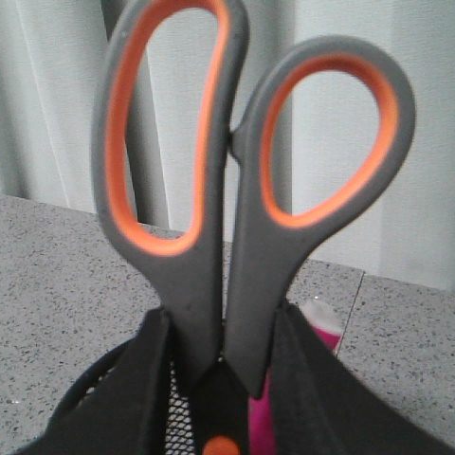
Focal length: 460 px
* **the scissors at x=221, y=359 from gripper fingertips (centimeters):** 1
